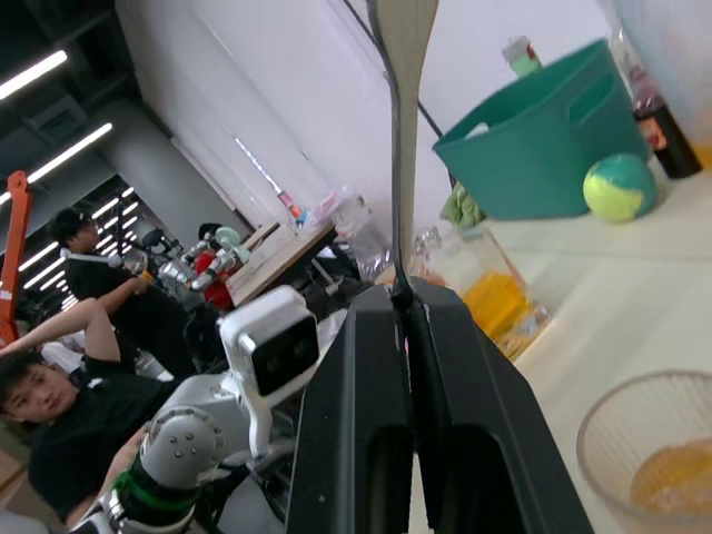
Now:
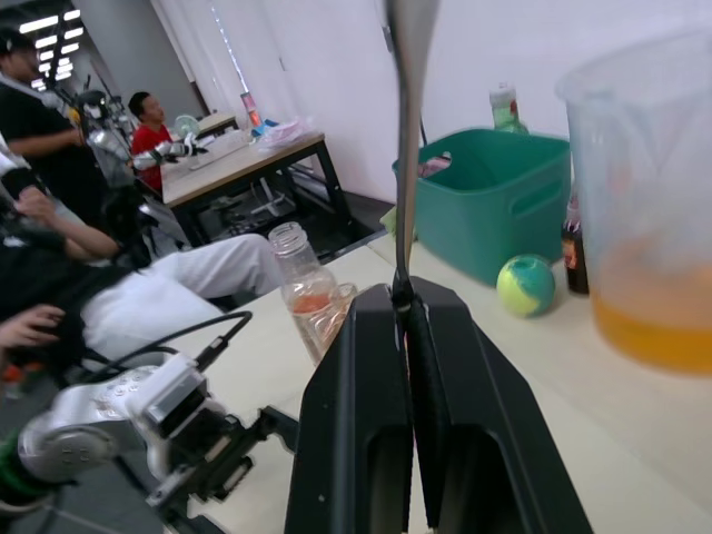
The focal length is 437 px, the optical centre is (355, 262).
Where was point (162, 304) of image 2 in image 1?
hidden
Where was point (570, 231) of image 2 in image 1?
[643, 111]
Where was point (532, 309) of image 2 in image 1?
[637, 205]
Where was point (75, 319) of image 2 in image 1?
hidden
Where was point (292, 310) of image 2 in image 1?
hidden
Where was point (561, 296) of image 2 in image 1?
[664, 188]
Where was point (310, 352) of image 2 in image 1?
hidden
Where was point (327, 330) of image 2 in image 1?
hidden
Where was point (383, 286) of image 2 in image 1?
on the gripper
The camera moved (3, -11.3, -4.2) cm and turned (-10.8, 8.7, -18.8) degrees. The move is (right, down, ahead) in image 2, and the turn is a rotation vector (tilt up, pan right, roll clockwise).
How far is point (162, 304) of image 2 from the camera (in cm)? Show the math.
In image 1: hidden, so can't triangulate
Depth ~ 106.4 cm
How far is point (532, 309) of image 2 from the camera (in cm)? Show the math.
In image 1: (637, 205)
Lens distortion: small
With the camera's turn undone = (637, 205) rotated by (10.8, -8.7, 18.8) degrees = (572, 208)
Disparity in y = 208 - 309 = -101 px
Pixels from centre = 208 - 262 = -54 px
Depth = (focal length * move down - pixels from centre * move ahead) / disparity = (437 * (-11.3) - (-54) * (-4.2)) / (-101) = (-4938.1 - 226.8) / (-101) = -5164.9 / (-101) = 51.1 cm
